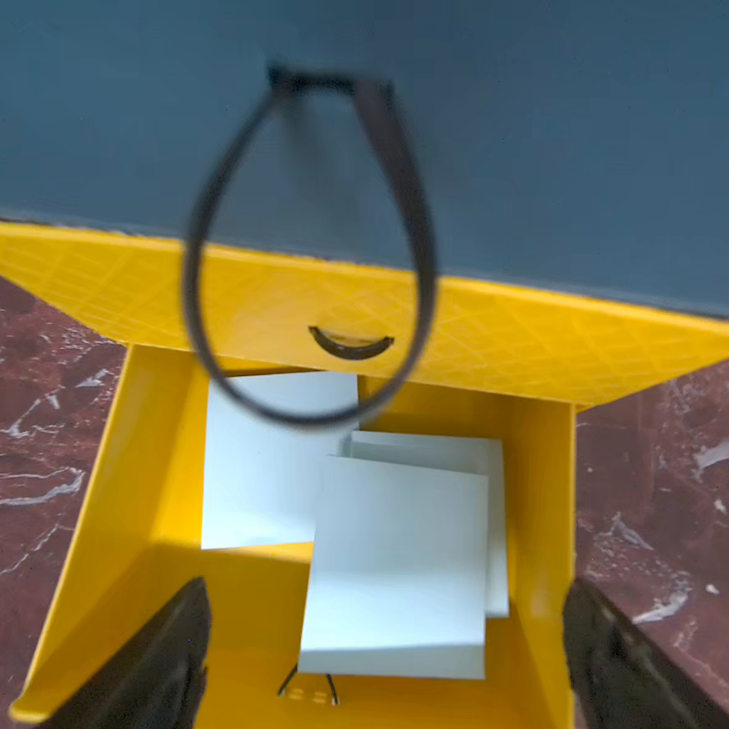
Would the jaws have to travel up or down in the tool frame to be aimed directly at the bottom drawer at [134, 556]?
down
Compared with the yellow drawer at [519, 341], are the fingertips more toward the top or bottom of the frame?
bottom
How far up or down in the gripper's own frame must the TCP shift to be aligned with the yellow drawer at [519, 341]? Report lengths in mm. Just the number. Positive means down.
-44
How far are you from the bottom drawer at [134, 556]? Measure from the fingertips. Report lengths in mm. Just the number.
154
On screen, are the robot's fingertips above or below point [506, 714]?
above
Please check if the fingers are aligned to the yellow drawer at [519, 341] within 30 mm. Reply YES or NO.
NO
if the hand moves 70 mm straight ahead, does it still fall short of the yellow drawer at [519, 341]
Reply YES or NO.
NO
